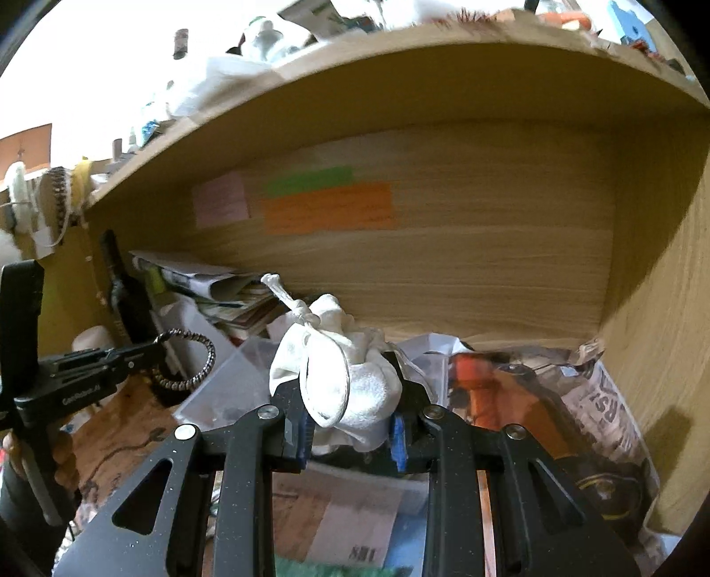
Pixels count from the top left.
<question>Which has the lower depth value, the spot at pixel [531, 480] or the spot at pixel [180, 234]?</question>
<answer>the spot at pixel [531, 480]</answer>
<question>How much more remote from the camera is the spot at pixel [356, 205] than the spot at pixel [548, 174] in mm? Roughly is fine.</question>
<answer>114 mm</answer>
<question>distance from the spot at pixel [335, 503] to the spot at pixel [531, 480] in mm? Roughly is fine.</question>
<answer>219 mm</answer>
